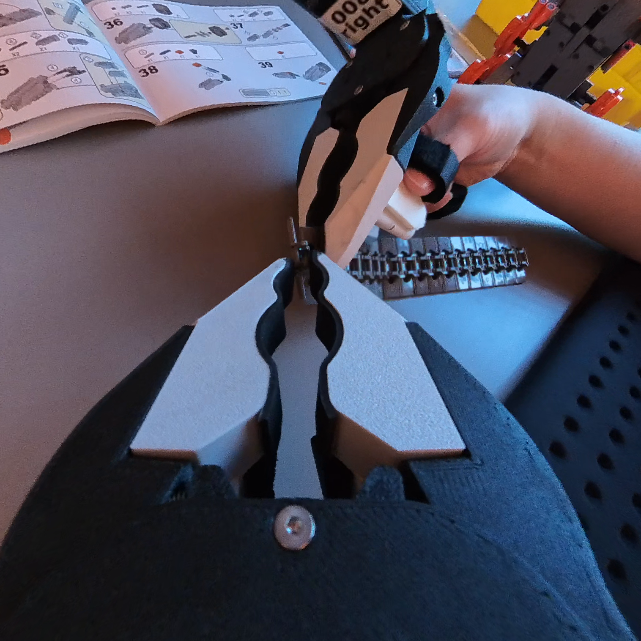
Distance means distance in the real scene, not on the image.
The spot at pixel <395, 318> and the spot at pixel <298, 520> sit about 5.9 centimeters from each other.
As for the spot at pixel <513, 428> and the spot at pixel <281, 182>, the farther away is the spot at pixel <281, 182>.
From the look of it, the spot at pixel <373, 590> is 4.8 centimeters from the camera.
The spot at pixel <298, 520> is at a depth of 5.5 centimeters.
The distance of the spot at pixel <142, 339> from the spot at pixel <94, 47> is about 19.0 centimeters.
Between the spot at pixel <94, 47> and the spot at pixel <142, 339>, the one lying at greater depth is the spot at pixel <94, 47>.
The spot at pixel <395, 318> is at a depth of 9.9 centimeters.
